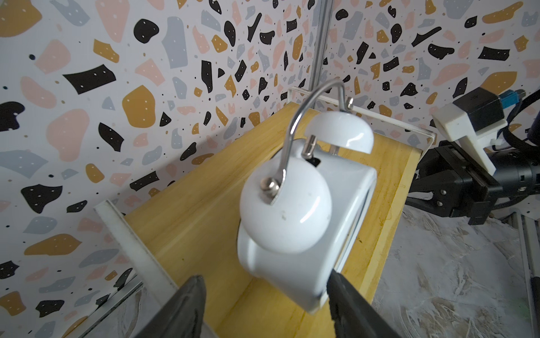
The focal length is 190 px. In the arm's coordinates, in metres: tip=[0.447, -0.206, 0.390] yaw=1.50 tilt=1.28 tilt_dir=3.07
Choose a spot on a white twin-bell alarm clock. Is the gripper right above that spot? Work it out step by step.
White twin-bell alarm clock: pixel (292, 219)
Spot straight below the gripper: (267, 283)
Offset right in the image ≈ 0.009 m
Offset up in the image ≈ 0.002 m
Image right, in the arm's axes = (cos(yaw), sin(yaw)) = (cos(1.50), sin(1.50)) = (0.071, 0.997)
Image up, in the arm's axes = (-sin(yaw), cos(yaw)) = (-0.997, 0.071)
Move = offset right · image right + offset up · image up = 0.009 · (0.071, 0.997) + 0.002 · (-0.997, 0.071) = (-0.001, 0.009) m
Goal = tip + move = (0.447, -0.206) + (-0.001, 0.009) = (0.446, -0.197) m
Distance to move = √((-0.001)² + 0.009²) = 0.009 m
Lined up (within 0.02 m)? 0.009 < 0.02, so yes
